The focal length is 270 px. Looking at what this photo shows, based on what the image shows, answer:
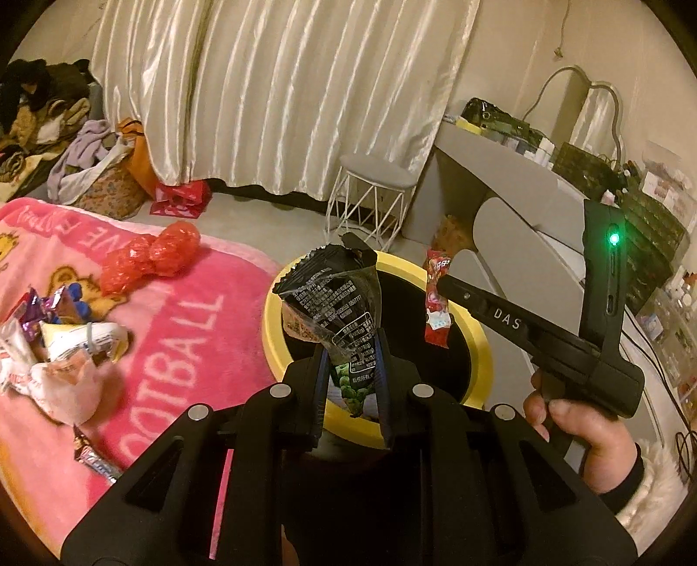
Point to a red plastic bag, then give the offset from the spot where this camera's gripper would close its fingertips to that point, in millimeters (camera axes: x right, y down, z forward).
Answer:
[153,257], offset (-223, -57, 116)

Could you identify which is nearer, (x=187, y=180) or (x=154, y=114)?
(x=154, y=114)

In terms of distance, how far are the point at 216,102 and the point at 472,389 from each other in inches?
59.42

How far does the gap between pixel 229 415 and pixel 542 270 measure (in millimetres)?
620

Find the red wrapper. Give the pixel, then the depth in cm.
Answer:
[437,309], 22.3 cm

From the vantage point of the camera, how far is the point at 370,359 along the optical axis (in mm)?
106

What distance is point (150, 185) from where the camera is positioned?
1103mm

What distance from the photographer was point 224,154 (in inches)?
47.95

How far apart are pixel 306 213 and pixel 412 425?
151.4 centimetres

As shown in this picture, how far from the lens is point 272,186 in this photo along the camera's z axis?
1.36 meters

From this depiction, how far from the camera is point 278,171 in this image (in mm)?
1296

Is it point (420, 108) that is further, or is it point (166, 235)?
point (420, 108)

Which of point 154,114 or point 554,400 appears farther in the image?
point 154,114

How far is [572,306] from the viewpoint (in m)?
0.38

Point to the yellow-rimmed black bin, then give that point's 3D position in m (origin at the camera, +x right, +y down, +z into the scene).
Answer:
(279, 344), at (-0.061, 0.059, 0.226)

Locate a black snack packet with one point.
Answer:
(336, 305)

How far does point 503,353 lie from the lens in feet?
1.77

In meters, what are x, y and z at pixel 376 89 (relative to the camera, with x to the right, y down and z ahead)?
(0.136, -0.921, 1.080)

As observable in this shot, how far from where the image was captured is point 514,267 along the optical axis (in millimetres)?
576

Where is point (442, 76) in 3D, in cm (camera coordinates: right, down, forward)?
(45.9, -97.9, 97.5)

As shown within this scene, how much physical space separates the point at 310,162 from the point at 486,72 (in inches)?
43.53

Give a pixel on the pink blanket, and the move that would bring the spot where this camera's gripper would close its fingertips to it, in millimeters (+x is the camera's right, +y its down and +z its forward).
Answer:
[183,331], offset (-169, 21, 104)
